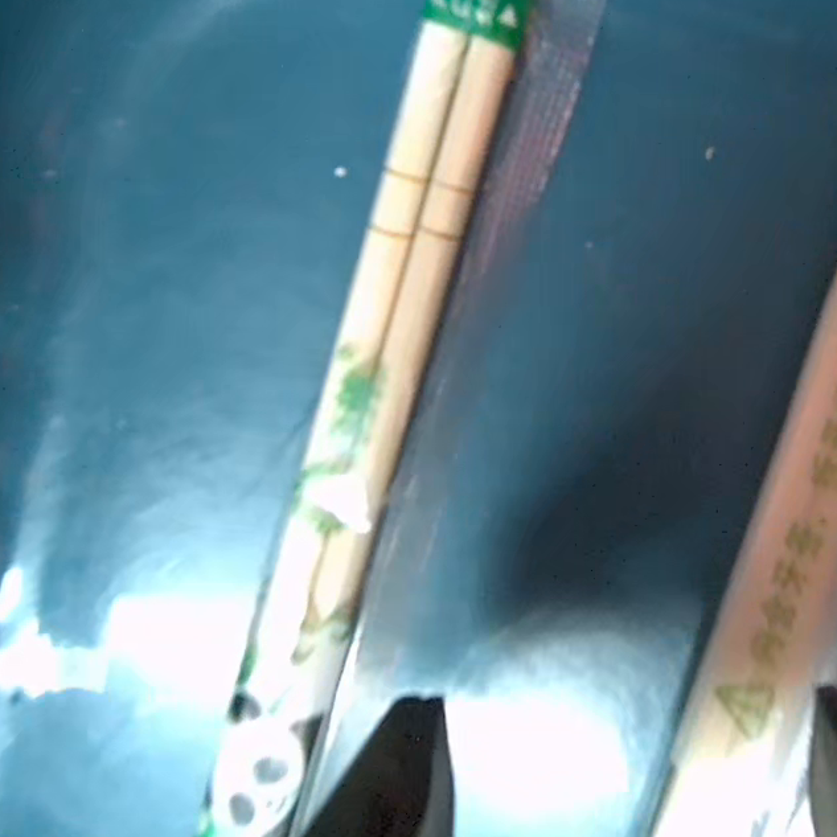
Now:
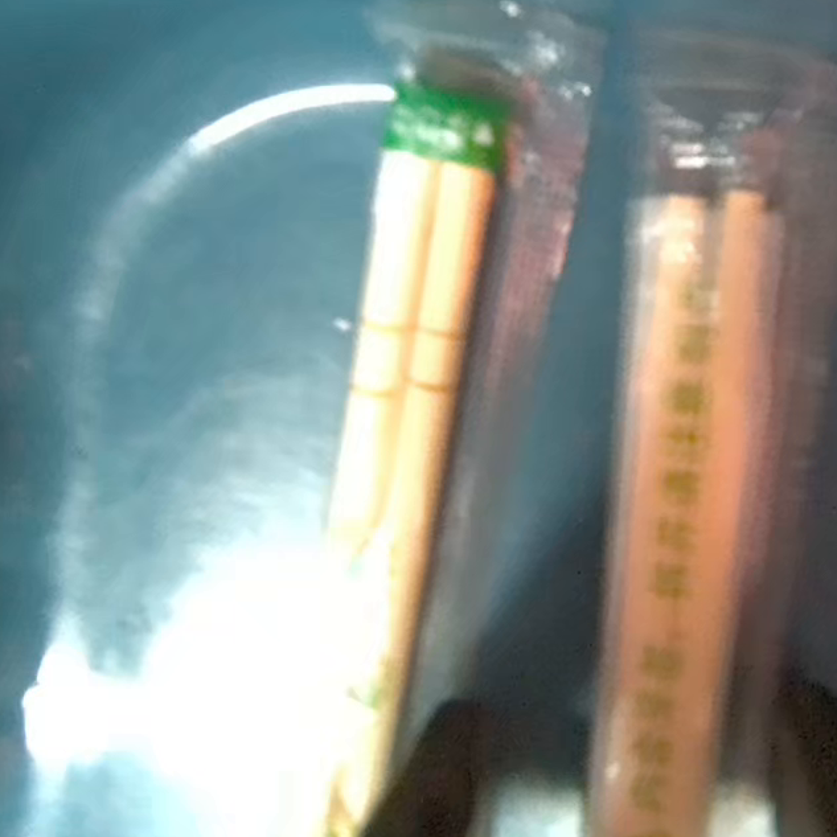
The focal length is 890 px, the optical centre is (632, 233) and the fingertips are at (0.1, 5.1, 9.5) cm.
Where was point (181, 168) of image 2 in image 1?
[212, 14]
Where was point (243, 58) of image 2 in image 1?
out of view
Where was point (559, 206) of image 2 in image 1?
[564, 92]
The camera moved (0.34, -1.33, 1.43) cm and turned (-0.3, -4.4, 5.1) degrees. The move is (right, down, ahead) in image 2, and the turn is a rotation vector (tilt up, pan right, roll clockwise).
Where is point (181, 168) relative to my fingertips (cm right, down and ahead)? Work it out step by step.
In image 1: (212, 14)
Lens distortion: small, but non-square pixels can throw off triangulation
Depth ≈ 8.7 cm
Right of the camera = (x - centre x) · depth / focal length = (181 - 632) · 8.7 / 890 = -4.4 cm
Down from the camera = (y - centre y) · depth / focal length = (168 - 233) · 8.7 / 890 = -0.6 cm
Offset = (right, down, depth) - fingertips = (-4.4, -0.6, 8.7) - (0.1, 5.1, 9.5) = (-4.5, -5.7, -0.8) cm
Between the fingers? no
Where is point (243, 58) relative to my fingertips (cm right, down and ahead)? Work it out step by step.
In image 1: out of view, so can't triangulate
Depth ≈ 8.4 cm
Right of the camera ≈ -3.7 cm
Down from the camera ≈ -1.5 cm
Offset = (right, down, depth) - fingertips = (-3.7, -1.5, 8.4) - (0.1, 5.1, 9.5) = (-3.8, -6.6, -1.1) cm
Between the fingers? no
